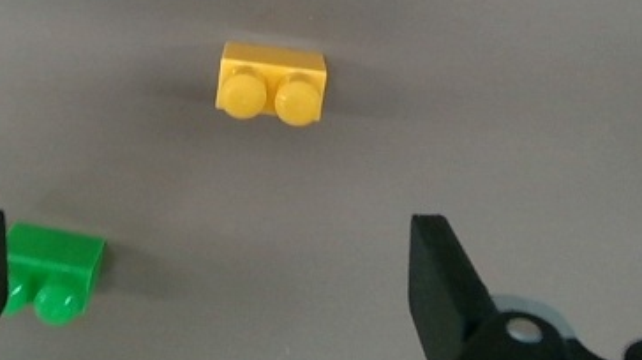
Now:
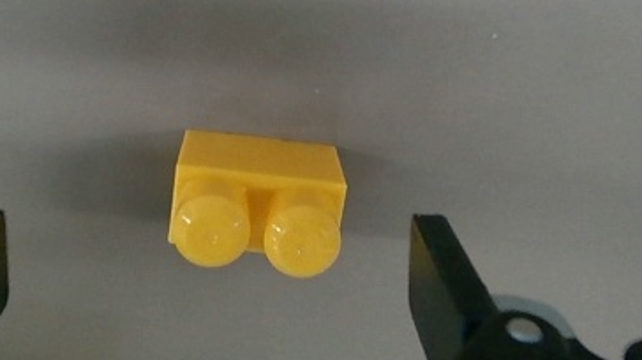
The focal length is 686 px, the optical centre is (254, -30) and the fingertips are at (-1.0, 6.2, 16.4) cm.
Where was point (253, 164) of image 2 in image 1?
[269, 60]
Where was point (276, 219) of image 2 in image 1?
[282, 91]
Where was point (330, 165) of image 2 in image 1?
[317, 61]
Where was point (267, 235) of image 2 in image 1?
[276, 101]
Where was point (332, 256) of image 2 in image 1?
[317, 113]
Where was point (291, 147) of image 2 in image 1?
[294, 52]
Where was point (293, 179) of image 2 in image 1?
[294, 69]
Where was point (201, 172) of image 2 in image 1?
[237, 63]
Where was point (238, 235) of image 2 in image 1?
[258, 100]
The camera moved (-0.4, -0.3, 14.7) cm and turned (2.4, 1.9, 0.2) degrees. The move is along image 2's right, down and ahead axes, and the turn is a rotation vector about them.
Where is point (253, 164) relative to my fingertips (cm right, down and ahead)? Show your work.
In image 1: (269, 60)
Lens distortion: small
Without the rotation = (269, 60) rotated by (-2.4, -1.9, -0.2) degrees = (247, 89)
Disparity in y = 89 − 164 = -75 px
Pixels from centre = 89 − (-30) = 119 px
Depth = (focal length × move down − pixels from centre × move ahead) ÷ disparity = (686 × (-0.3) − 119 × 14.7) ÷ (-75) = (-205.8 − 1749.3) ÷ (-75) = -1955.1 ÷ (-75) = 26.1 cm
Right of the camera = (x − centre x) × depth ÷ focal length = (253 − 254) × 26.1 ÷ 686 = 0.0 cm
Down from the camera = (y − centre y) × depth ÷ focal length = (164 − (-30)) × 26.1 ÷ 686 = 7.4 cm
From the fingertips = (right, down, depth) − fingertips = (0.0, 7.4, 26.1) − (-1.0, 6.2, 16.4) = (1.0, 1.2, 9.7) cm
Is that point where the fingertips would close? no
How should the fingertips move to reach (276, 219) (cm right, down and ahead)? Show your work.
In image 1: (282, 91)
Lens distortion: small
Without the rotation = (282, 91) rotated by (-2.4, -1.9, -0.2) degrees = (260, 121)
Disparity in y = 121 − 219 = -98 px
Pixels from centre = 121 − (-30) = 151 px
Depth = (focal length × move down − pixels from centre × move ahead) ÷ disparity = (686 × (-0.3) − 151 × 14.7) ÷ (-98) = (-205.8 − 2219.7) ÷ (-98) = -2425.5 ÷ (-98) = 24.8 cm
Right of the camera = (x − centre x) × depth ÷ focal length = (276 − 254) × 24.8 ÷ 686 = 0.8 cm
Down from the camera = (y − centre y) × depth ÷ focal length = (219 − (-30)) × 24.8 ÷ 686 = 9.0 cm
From the fingertips = (right, down, depth) − fingertips = (0.8, 9.0, 24.8) − (-1.0, 6.2, 16.4) = (1.8, 2.8, 8.4) cm
Is that point where the fingertips would close? no
